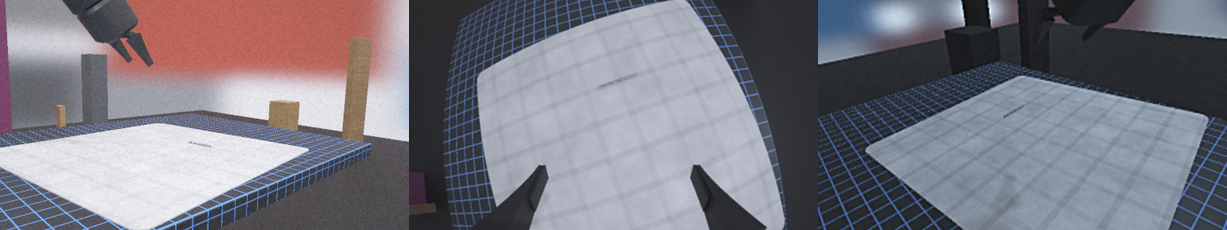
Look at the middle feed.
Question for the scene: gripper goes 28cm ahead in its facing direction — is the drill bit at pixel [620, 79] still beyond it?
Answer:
nope
